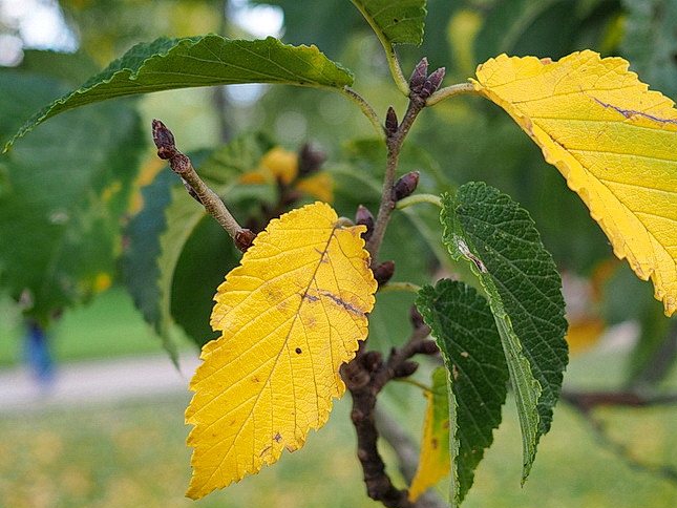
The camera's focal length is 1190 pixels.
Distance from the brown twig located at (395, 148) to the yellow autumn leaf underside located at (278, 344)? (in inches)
2.1 in

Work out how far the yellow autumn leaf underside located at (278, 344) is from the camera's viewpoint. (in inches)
9.1 in

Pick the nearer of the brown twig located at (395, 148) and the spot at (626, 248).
the spot at (626, 248)

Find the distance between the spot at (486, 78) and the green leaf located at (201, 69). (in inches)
2.3 in

